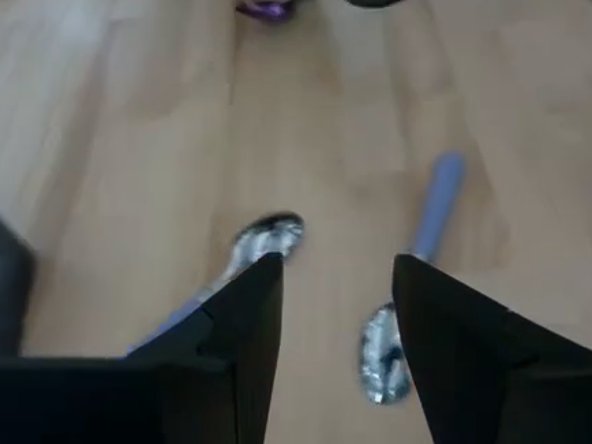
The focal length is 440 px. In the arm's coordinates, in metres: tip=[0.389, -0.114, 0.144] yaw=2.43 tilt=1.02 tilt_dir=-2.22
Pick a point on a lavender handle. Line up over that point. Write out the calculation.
Lavender handle: pixel (448, 170)
Going straight down, the gripper lands at: (357, 418)
Gap right in the picture: about 0.071 m
Gap up in the picture: about 0.147 m
Picture right, in the arm's axes = (cos(yaw), sin(yaw)) = (cos(2.43), sin(2.43)) = (-0.757, 0.653)
Picture up, in the arm's axes = (-sin(yaw), cos(yaw)) = (-0.653, -0.757)
Move = gap right * picture right + gap up * picture up = 0.071 * (-0.757, 0.653) + 0.147 * (-0.653, -0.757) = (-0.150, -0.065) m
New position = tip + move = (0.389, -0.114) + (-0.150, -0.065) = (0.239, -0.179) m
Length of the move = sqrt((-0.150)^2 + (-0.065)^2) = 0.163 m
Lined up before the move (within 0.02 m)? 0.163 >= 0.02, so no
